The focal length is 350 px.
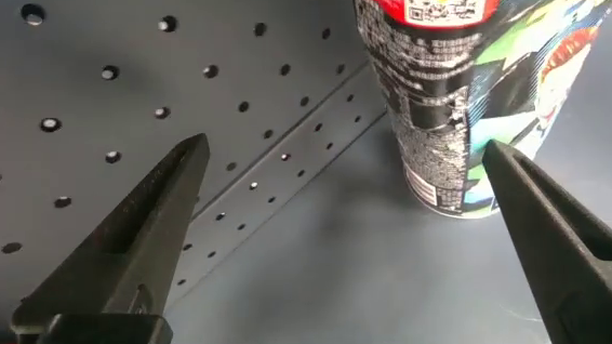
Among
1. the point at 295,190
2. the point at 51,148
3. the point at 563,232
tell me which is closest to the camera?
the point at 563,232

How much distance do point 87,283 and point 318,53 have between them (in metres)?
0.128

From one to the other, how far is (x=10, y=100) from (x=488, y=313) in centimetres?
21.3

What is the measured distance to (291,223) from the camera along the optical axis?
22.3 cm

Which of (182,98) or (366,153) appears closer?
(182,98)

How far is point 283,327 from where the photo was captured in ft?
0.658

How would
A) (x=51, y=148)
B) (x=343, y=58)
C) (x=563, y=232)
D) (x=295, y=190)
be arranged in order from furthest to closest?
(x=295, y=190) > (x=343, y=58) > (x=51, y=148) > (x=563, y=232)

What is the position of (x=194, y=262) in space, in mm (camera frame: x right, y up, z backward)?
(-65, -53, -208)

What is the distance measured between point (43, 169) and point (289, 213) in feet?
0.440

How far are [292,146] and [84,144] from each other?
0.328ft

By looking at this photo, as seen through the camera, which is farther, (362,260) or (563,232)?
(362,260)

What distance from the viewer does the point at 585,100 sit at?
207mm

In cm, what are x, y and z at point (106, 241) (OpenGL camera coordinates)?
(-4.6, -1.6, -8.3)

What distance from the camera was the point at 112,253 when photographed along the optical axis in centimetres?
8.1

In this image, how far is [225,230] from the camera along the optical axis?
0.681 ft

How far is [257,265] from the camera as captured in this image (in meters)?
0.219

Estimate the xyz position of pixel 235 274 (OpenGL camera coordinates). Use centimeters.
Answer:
(-4.4, -6.3, -22.1)

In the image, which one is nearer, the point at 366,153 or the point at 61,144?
the point at 61,144

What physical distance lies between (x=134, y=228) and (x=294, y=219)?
0.461 feet

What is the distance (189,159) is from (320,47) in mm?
84

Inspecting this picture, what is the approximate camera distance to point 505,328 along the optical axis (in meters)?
0.172

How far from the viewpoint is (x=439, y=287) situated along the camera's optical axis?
187mm

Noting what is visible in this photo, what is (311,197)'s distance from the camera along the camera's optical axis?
22.6 centimetres
